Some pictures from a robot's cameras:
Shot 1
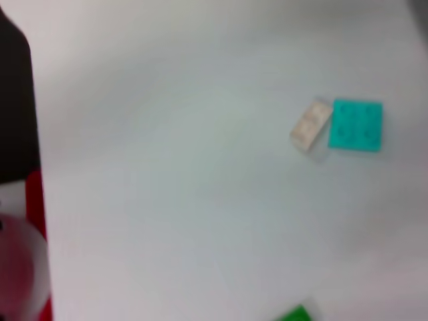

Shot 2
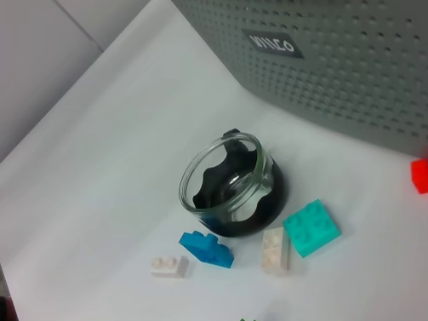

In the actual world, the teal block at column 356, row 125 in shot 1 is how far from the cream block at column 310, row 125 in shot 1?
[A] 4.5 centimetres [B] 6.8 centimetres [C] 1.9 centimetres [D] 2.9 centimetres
[D]
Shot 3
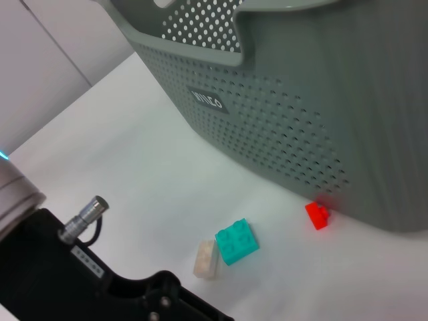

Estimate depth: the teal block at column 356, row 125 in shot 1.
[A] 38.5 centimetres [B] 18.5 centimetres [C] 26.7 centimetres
[C]
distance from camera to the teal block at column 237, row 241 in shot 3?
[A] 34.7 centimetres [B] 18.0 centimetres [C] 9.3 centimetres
[A]
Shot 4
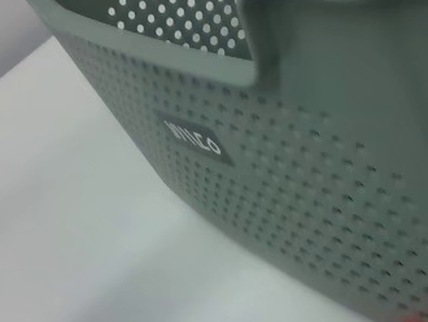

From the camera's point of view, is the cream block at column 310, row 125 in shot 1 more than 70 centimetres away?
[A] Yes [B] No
[B]
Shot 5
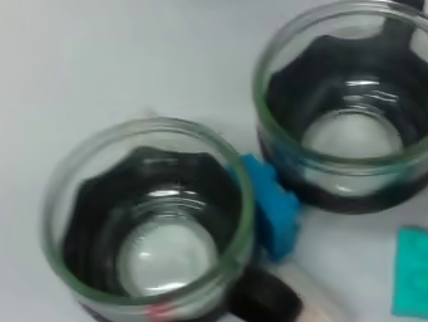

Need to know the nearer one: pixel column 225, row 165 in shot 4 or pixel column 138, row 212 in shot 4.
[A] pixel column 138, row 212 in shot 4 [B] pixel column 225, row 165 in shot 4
[B]
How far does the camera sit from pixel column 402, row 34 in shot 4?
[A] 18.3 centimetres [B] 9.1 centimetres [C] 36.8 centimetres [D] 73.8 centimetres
[A]
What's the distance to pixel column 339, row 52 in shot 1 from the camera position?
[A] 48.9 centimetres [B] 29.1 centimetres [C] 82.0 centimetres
[B]
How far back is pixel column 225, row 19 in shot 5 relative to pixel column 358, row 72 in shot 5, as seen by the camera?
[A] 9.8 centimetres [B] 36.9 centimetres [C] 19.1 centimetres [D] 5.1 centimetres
[D]
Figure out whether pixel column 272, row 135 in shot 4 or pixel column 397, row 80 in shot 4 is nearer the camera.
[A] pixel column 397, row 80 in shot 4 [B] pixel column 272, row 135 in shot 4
[A]
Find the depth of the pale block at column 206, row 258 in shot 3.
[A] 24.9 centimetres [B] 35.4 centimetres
[B]
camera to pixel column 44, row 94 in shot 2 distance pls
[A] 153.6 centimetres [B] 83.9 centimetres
[B]
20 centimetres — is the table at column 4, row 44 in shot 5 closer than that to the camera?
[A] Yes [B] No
[B]
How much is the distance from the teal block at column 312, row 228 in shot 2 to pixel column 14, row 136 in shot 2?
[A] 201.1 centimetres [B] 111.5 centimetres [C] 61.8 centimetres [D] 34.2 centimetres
[C]
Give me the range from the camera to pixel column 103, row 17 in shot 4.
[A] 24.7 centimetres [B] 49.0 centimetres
[B]
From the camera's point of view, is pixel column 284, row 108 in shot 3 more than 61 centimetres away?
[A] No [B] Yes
[A]
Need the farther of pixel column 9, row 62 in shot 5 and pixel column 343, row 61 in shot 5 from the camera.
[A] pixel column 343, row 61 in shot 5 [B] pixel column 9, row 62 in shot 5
[B]
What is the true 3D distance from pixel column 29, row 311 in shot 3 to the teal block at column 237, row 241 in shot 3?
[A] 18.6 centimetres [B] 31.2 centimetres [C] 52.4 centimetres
[A]
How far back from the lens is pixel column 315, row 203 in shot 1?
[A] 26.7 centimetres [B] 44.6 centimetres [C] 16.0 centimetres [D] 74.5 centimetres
[A]
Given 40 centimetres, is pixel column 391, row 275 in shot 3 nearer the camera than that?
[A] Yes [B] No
[A]
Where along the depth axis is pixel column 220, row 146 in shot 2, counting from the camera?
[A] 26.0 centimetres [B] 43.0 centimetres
[B]
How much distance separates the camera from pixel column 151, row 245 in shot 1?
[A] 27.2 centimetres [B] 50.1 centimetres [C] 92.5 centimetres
[A]
